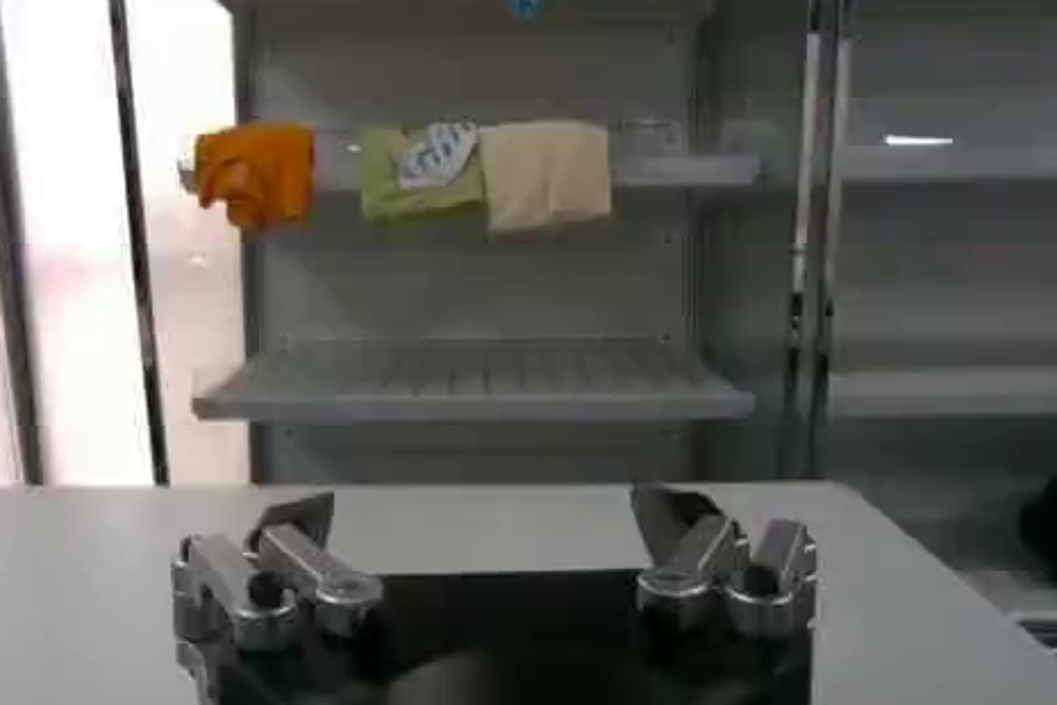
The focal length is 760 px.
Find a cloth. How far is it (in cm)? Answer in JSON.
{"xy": [544, 158], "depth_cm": 114.5}
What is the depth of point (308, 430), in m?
1.598
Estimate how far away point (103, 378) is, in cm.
188.4
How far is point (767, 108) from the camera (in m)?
1.143
